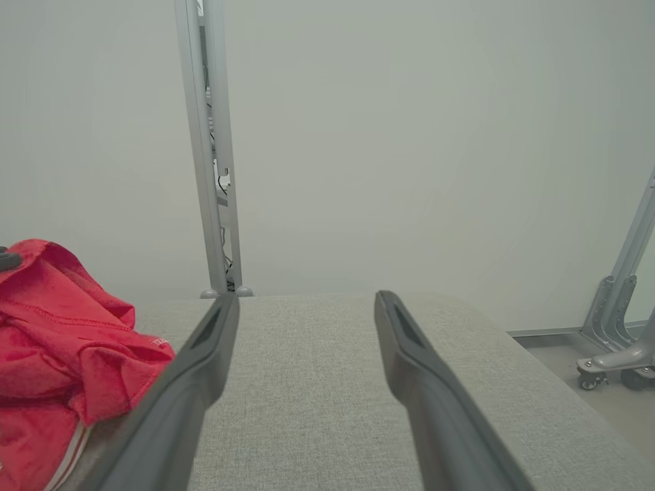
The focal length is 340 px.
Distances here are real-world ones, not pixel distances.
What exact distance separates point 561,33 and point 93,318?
0.886 meters

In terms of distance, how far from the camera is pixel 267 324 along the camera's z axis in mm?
382

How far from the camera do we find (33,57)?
0.534m

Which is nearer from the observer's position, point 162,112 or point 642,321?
point 162,112

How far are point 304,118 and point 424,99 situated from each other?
232mm

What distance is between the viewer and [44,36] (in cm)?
53.0

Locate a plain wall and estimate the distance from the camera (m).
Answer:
[412,137], 0.701 m

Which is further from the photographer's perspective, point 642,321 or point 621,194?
point 642,321

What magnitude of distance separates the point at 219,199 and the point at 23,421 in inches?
21.49

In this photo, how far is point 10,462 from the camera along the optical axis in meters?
0.159

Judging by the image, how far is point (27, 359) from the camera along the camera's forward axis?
7.11 inches

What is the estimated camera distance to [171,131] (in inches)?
24.25

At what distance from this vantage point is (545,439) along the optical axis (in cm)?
25.4

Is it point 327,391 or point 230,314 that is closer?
point 230,314

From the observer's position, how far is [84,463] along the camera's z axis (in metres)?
0.195

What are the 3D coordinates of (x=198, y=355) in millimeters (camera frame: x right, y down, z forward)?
(-31, 26, 77)

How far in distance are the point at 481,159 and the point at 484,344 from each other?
1.587 ft

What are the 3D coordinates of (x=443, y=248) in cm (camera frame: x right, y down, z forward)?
(26.3, 0.9, 79.4)
